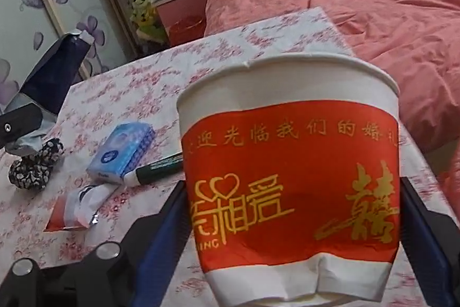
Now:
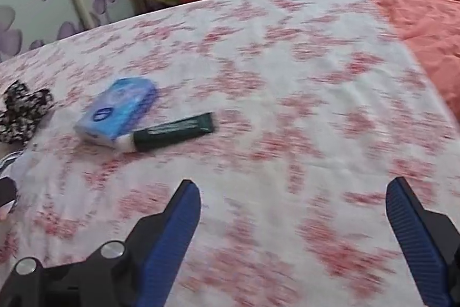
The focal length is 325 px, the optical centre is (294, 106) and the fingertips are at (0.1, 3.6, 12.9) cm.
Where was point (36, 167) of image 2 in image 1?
[55, 207]
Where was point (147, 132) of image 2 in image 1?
[148, 168]
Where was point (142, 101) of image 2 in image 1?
[141, 142]
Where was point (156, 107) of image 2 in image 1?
[153, 146]
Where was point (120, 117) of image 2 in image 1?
[124, 158]
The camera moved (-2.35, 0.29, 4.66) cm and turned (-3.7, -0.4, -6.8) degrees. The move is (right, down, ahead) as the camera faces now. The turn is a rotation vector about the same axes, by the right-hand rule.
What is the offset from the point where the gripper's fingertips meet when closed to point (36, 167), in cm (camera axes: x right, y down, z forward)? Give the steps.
In image 1: (55, 207)
Lens distortion: too large to triangulate
Depth by eye ≈ 23.0 cm
Right of the camera ≈ -24.5 cm
Down from the camera ≈ 5.8 cm
Offset = (right, down, depth) - fingertips = (-24.5, 5.8, 23.0) - (0.1, 3.6, 12.9) = (-24.6, 2.2, 10.1) cm
Would the fingertips close on that exact spot? no
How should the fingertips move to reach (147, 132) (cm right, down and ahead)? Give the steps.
In image 1: (148, 168)
Lens distortion: too large to triangulate
Depth by eye ≈ 23.5 cm
Right of the camera ≈ -11.6 cm
Down from the camera ≈ 2.1 cm
Offset = (right, down, depth) - fingertips = (-11.6, 2.1, 23.5) - (0.1, 3.6, 12.9) = (-11.7, -1.5, 10.6) cm
Would the fingertips close on that exact spot? no
